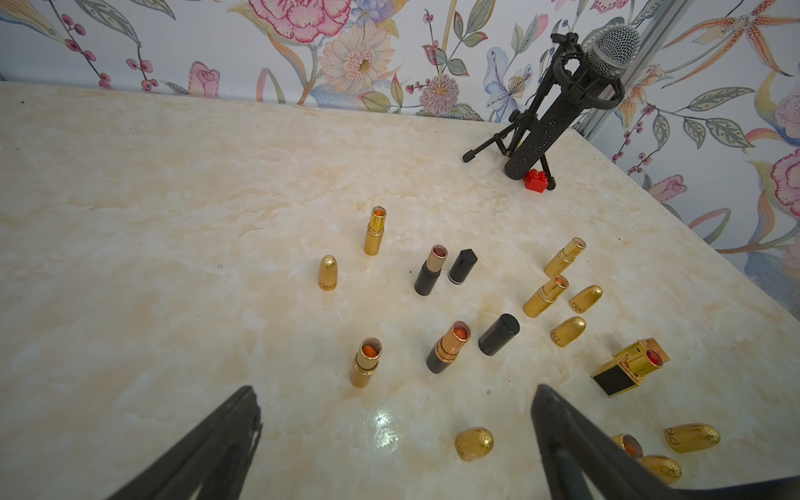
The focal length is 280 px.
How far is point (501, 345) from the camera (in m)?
0.268
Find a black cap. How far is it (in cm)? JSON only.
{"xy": [462, 266], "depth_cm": 31.6}
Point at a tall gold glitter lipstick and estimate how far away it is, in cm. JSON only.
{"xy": [379, 212], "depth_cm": 30.0}
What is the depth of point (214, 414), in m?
0.079
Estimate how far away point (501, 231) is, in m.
0.414
